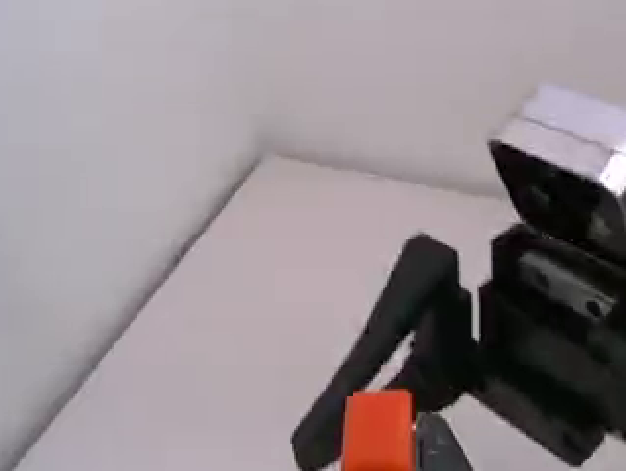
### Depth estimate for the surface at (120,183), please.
28.5 in

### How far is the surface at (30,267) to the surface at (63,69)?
6.1 in

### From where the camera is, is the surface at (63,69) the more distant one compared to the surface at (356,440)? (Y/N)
Y

